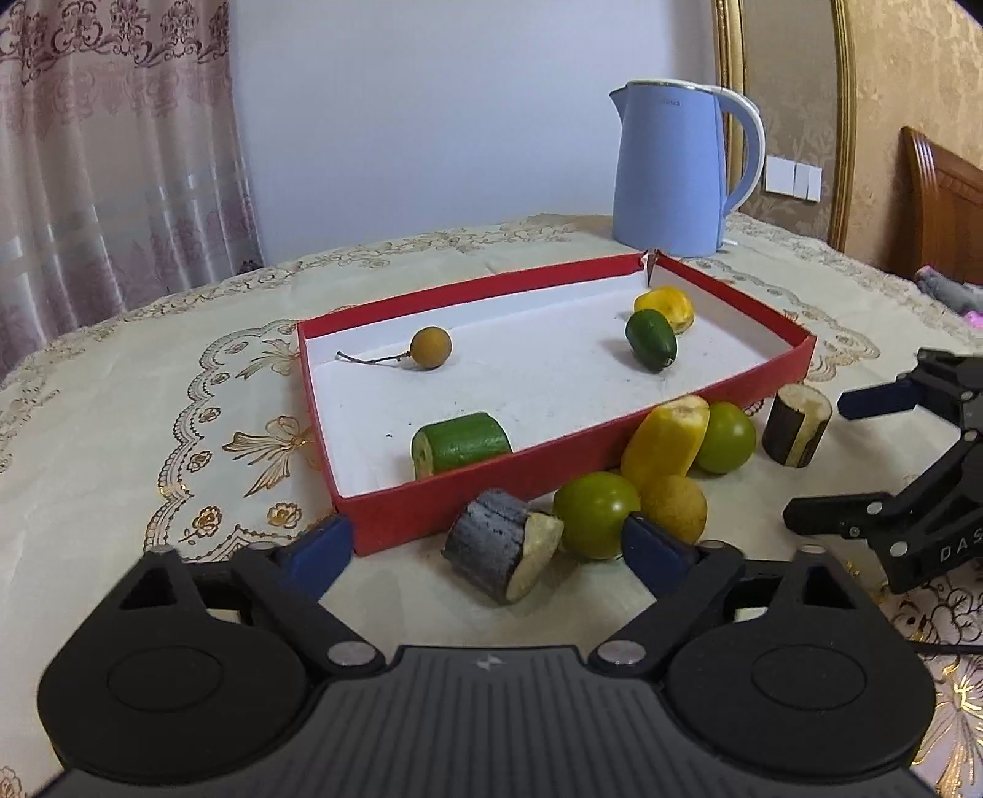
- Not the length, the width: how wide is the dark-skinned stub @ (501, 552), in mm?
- 36 mm
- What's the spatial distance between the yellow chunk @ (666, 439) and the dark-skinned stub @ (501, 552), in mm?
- 83 mm
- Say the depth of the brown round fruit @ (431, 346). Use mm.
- 286 mm
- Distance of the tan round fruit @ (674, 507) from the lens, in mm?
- 165 mm
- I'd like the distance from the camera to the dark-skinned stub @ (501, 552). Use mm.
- 146 mm
